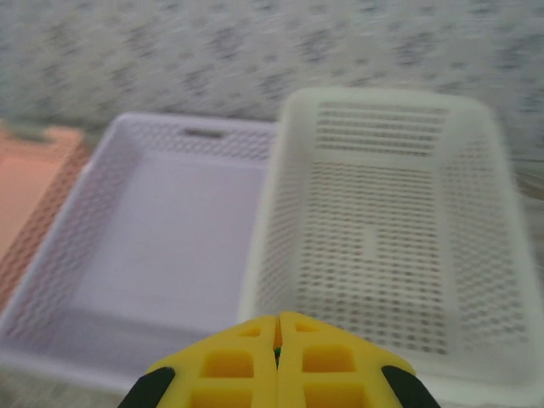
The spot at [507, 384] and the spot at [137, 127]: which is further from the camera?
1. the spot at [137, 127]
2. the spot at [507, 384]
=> 1. the spot at [137, 127]
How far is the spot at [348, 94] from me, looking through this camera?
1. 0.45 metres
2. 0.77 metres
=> 1. 0.45 metres
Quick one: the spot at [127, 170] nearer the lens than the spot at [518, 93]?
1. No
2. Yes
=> 1. No
